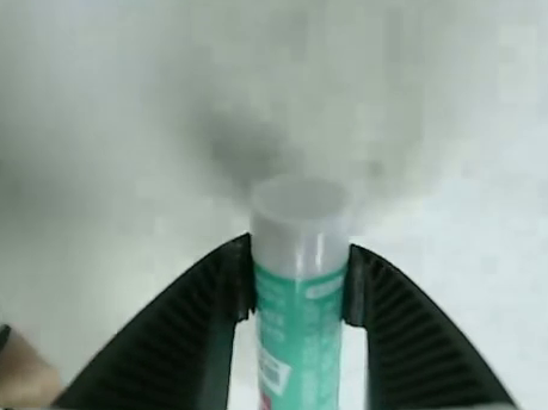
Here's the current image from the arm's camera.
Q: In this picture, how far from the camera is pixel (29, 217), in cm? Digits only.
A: 16.8
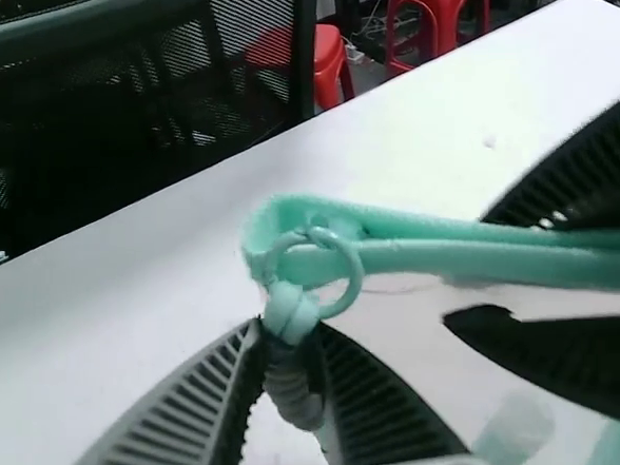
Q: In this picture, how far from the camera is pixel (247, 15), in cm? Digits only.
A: 54.4
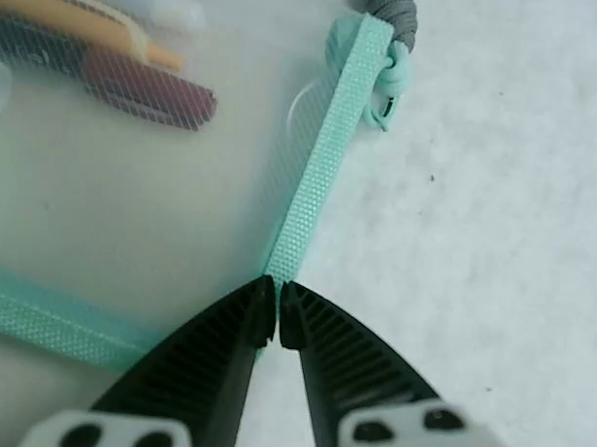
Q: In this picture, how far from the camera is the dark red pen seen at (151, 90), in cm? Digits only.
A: 15.0
